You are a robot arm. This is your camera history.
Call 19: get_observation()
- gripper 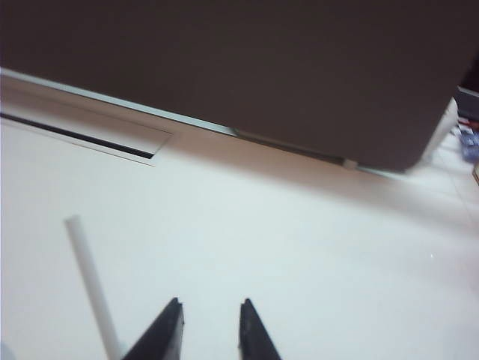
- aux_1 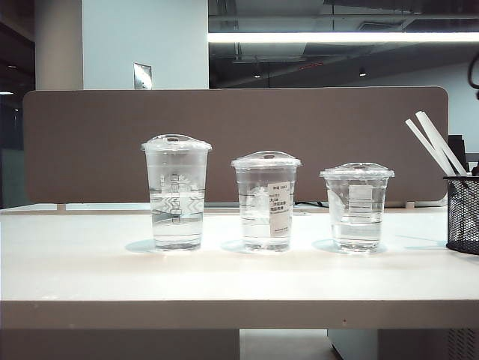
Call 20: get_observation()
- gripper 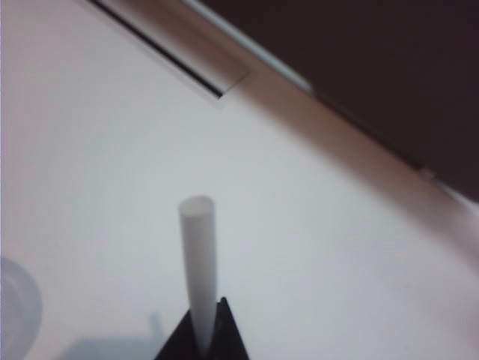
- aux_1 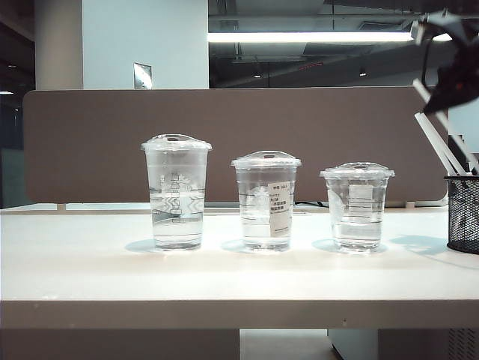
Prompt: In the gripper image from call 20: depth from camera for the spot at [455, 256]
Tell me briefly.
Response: 47 centimetres, roughly.

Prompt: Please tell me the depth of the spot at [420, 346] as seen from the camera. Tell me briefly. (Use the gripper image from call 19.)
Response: Estimated at 35 centimetres.

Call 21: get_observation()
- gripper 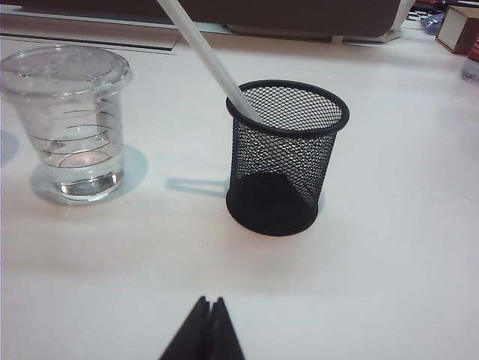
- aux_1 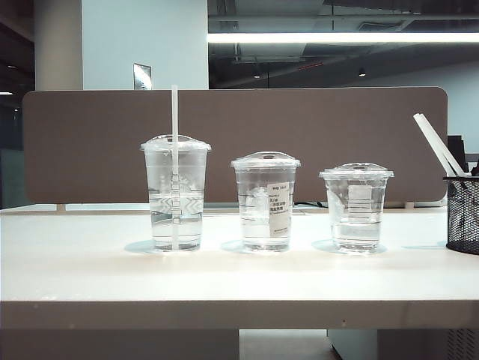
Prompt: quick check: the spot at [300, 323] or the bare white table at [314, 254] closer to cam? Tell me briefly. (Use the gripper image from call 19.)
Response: The spot at [300, 323], I think.

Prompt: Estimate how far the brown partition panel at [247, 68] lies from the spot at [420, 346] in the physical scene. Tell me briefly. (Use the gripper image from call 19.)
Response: About 44 centimetres.

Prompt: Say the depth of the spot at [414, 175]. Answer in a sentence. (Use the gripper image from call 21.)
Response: The camera is 37 centimetres from the spot at [414, 175].

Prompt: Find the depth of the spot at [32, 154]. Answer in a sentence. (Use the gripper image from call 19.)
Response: It's roughly 49 centimetres from the lens.

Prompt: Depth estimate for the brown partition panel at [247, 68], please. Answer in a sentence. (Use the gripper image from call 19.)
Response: It's 55 centimetres away.

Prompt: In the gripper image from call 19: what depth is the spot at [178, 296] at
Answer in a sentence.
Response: It's roughly 35 centimetres from the lens.

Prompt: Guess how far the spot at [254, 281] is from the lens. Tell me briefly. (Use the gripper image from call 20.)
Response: About 34 centimetres from the camera.

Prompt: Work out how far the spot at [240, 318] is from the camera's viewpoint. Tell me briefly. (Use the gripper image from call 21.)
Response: Approximately 22 centimetres.

